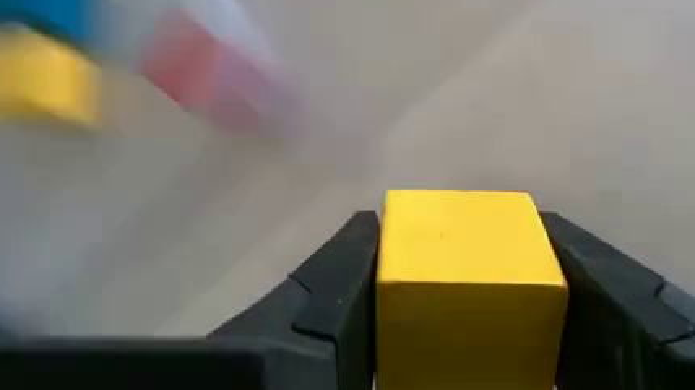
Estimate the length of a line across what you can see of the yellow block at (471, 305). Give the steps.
Physical size ≈ 2.8 cm
Endpoints: (375, 305), (567, 305)
Size in the image = 567 - 375 = 192 px
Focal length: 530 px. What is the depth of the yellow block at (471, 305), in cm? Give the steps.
Distance from the camera = focal length * physical size / size in the image = 530 * 2.8 / 192 = 7.7 cm
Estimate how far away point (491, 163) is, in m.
0.218
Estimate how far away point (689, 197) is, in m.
0.205
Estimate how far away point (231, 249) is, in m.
0.231
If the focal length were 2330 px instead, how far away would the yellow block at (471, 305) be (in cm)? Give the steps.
Distance from the camera = focal length * physical size / size in the image = 2330 * 2.8 / 192 = 34.0 cm
